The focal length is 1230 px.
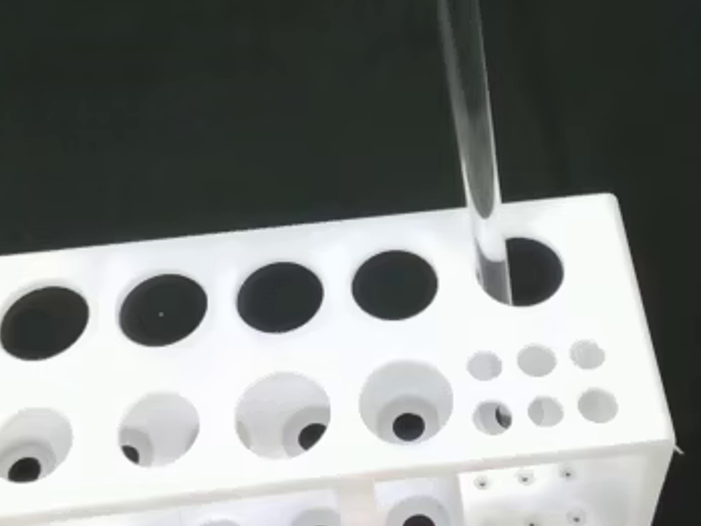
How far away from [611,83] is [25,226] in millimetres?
215

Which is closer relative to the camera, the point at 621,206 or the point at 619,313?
the point at 619,313

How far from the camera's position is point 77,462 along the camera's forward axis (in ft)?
0.94

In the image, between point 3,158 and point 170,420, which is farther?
point 3,158

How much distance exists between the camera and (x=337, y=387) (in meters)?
0.29

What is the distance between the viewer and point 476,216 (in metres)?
0.29

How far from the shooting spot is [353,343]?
297 mm

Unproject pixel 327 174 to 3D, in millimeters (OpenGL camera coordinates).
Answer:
(-8, 31, -436)

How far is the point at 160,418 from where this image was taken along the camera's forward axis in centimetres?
30.3

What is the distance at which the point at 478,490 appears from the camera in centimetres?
35.0

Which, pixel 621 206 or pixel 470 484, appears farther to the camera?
pixel 621 206

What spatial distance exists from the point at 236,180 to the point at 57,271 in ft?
0.43

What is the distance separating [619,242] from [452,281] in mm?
44

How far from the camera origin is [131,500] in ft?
0.92

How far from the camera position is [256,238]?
316mm

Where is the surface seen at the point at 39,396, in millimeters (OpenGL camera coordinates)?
(-72, -31, -296)

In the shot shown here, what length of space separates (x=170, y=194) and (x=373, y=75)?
3.48 inches
